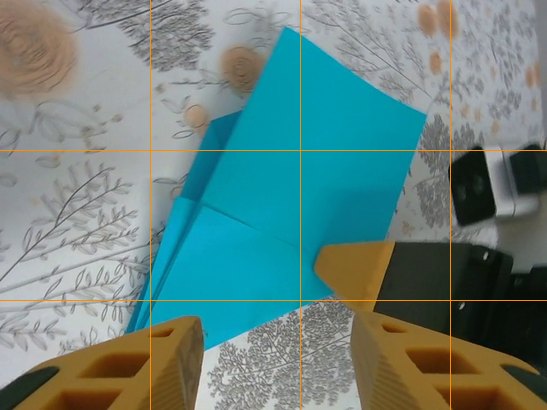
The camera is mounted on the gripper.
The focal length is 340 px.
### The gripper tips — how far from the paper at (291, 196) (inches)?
3.6

